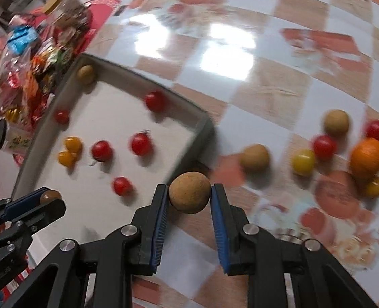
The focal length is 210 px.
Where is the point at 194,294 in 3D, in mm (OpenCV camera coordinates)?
(5, 141, 172)

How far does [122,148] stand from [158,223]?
14.5 centimetres

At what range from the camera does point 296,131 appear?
16.8cm

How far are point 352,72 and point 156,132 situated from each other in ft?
0.718

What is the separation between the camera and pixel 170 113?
20.7 centimetres

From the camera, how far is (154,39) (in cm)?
23.7

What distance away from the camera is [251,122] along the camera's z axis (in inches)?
7.23

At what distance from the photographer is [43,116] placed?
23.4 cm

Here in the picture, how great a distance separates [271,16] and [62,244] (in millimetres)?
275

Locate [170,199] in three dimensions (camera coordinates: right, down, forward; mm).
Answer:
(-11, 27, 119)

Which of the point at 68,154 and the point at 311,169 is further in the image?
the point at 68,154

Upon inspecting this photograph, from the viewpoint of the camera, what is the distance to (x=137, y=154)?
196 mm

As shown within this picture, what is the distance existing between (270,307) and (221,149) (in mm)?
152

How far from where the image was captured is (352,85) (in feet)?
0.500

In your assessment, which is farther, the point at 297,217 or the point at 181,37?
the point at 181,37

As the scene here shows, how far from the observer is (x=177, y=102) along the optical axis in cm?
18.9

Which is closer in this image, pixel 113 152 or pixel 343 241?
pixel 343 241
